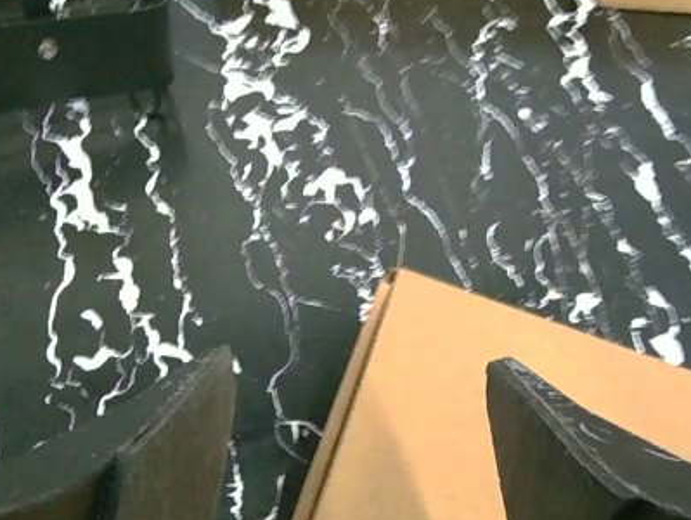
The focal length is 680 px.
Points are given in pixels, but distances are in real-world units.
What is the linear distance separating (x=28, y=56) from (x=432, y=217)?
0.697 ft

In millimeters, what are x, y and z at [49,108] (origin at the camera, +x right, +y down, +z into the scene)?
(-161, -82, 376)

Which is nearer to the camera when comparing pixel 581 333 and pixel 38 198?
pixel 581 333

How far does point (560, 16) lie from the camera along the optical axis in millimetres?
471

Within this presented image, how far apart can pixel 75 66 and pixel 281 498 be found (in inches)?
8.92

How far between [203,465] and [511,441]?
0.181 ft

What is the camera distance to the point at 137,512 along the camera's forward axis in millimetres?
87

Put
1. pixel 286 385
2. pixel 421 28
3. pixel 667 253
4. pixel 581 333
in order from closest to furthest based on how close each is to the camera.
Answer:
pixel 581 333 < pixel 286 385 < pixel 667 253 < pixel 421 28

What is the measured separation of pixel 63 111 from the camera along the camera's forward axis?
37.6 cm

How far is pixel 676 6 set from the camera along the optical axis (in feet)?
1.588

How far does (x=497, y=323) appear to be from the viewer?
258 millimetres

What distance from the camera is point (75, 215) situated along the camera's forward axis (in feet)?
1.126

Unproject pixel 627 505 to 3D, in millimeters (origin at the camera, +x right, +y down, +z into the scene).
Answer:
(30, 26, 69)

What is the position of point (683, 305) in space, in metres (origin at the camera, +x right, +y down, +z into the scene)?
(0.184, 0.025, 0.358)

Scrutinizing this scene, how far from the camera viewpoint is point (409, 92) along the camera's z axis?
0.414 m

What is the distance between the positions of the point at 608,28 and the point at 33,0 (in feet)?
1.198

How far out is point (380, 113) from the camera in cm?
40.3

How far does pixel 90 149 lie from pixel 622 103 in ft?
1.067

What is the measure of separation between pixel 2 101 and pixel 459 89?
10.02 inches

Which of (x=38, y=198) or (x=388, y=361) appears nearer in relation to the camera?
(x=388, y=361)

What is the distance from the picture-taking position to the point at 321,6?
44.5 centimetres

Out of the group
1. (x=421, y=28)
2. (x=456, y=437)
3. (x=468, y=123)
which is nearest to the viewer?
(x=456, y=437)

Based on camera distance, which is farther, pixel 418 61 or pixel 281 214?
pixel 418 61
